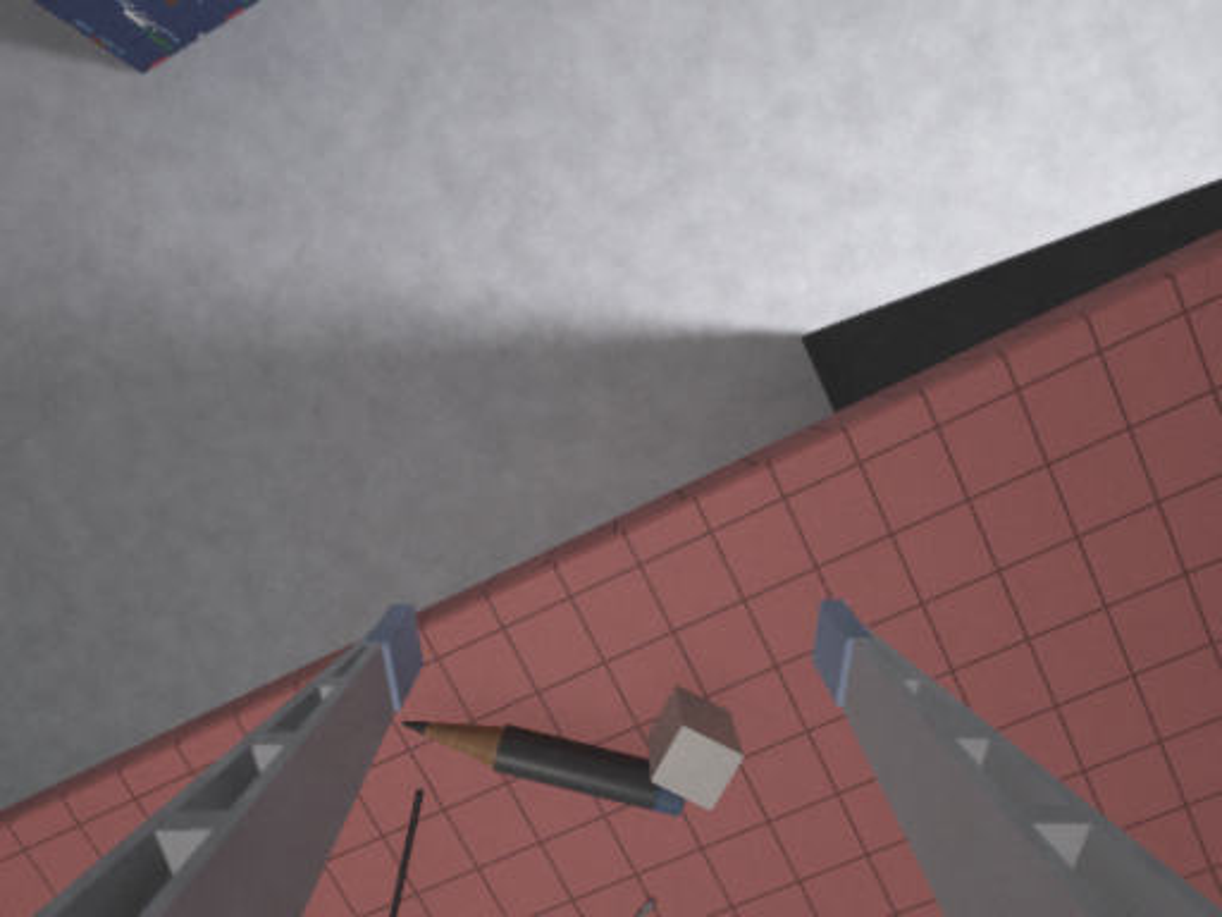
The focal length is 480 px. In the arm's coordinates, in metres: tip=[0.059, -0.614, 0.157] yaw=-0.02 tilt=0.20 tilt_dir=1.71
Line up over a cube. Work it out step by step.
Cube: pixel (693, 748)
Where the gripper would land: (621, 540)
Error right in the image ≈ 0.025 m
Error up in the image ≈ -0.069 m
Image right, in the arm's axes = (cos(yaw), sin(yaw)) = (cos(-0.02), sin(-0.02)) = (1.000, -0.020)
Image up, in the arm's axes = (-sin(yaw), cos(yaw)) = (0.020, 1.000)
Move = error right × image right + error up × image up = 0.025 × (1.000, -0.020) + (-0.069) × (0.020, 1.000) = (0.024, -0.070) m
New position = tip + move = (0.059, -0.614) + (0.024, -0.070) = (0.083, -0.684) m
Length of the move = √(0.024² + (-0.070)²) = 0.074 m
Lined up before moving (within 0.02 m)? 0.074 ≥ 0.02, so no
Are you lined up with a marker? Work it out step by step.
Marker: pixel (557, 762)
Where the gripper would land: (621, 540)
Error right in the image ≈ -0.025 m
Error up in the image ≈ -0.083 m
Image right, in the arm's axes = (cos(yaw), sin(yaw)) = (cos(-0.02), sin(-0.02)) = (1.000, -0.020)
Image up, in the arm's axes = (-sin(yaw), cos(yaw)) = (0.020, 1.000)
Move = error right × image right + error up × image up = -0.025 × (1.000, -0.020) + (-0.083) × (0.020, 1.000) = (-0.027, -0.083) m
New position = tip + move = (0.059, -0.614) + (-0.027, -0.083) = (0.032, -0.697) m
Length of the move = √((-0.027)² + (-0.083)²) = 0.087 m
Lined up (within 0.02 m)? 0.087 ≥ 0.02, so no
